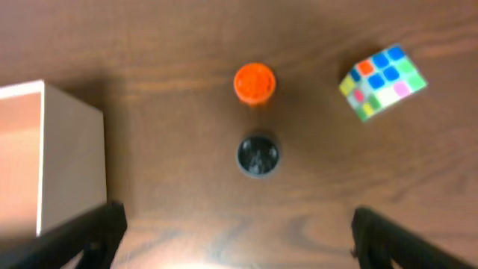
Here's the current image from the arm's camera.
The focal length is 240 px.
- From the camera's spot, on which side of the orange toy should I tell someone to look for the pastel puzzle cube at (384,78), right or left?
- Right
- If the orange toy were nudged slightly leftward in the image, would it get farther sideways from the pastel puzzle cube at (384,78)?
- Yes
